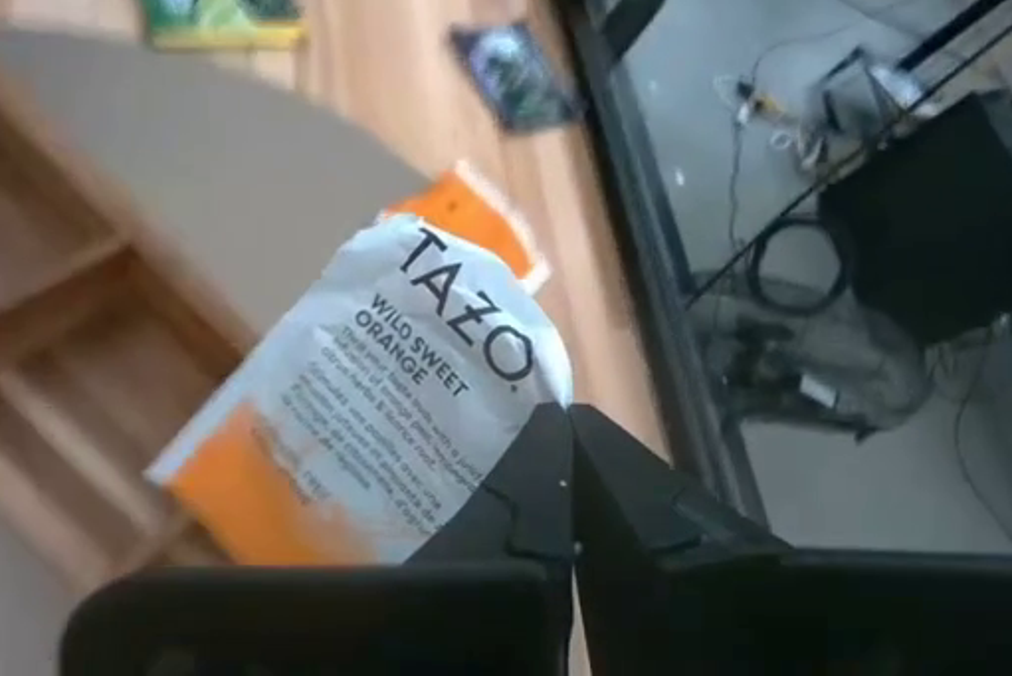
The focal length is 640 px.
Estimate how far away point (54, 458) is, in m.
0.196
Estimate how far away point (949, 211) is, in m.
1.815
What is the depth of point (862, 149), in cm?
237.5
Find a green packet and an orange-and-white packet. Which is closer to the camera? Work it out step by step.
Green packet: pixel (218, 4), depth ≈ 30.7 cm
Orange-and-white packet: pixel (345, 441), depth ≈ 12.0 cm
Depths: 12.0 < 30.7
Closer to the camera: orange-and-white packet
